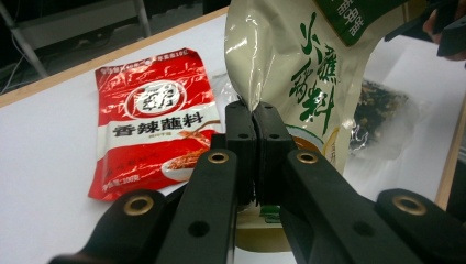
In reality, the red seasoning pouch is fifteen centimetres wide.
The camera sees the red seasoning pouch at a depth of thirty-one centimetres.
